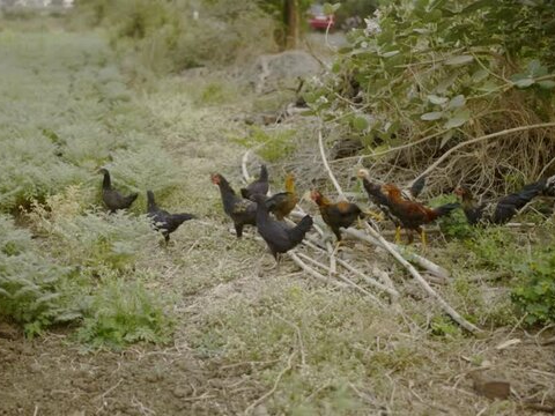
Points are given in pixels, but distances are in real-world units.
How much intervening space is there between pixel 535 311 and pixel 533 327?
0.16m

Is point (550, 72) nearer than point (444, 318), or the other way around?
point (444, 318)

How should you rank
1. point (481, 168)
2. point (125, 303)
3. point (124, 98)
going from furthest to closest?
point (124, 98)
point (481, 168)
point (125, 303)

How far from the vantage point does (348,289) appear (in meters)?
4.63

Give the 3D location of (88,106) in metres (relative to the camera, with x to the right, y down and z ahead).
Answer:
(-3.45, -1.84, 10.98)

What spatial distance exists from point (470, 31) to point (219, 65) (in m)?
13.5

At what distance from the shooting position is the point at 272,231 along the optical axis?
201 inches

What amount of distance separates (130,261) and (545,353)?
3196mm

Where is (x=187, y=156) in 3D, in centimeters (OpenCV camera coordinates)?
(-135, -77, 910)

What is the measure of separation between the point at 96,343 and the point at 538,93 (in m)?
3.90

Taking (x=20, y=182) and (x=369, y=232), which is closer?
(x=369, y=232)

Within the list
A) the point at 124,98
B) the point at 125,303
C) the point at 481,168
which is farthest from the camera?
the point at 124,98

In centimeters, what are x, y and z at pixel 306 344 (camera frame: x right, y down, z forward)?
(18, 86, 384)

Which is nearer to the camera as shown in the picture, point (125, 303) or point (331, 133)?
point (125, 303)

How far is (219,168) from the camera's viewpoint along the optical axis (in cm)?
830

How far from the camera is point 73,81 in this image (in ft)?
48.3

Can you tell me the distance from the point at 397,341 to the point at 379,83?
2507 millimetres

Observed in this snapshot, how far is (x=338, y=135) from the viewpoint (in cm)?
697

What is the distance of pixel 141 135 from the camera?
9.02 m

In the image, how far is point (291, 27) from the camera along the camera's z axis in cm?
1695

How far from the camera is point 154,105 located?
12.2 m

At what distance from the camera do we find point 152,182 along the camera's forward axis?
22.9 feet

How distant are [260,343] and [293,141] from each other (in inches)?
189
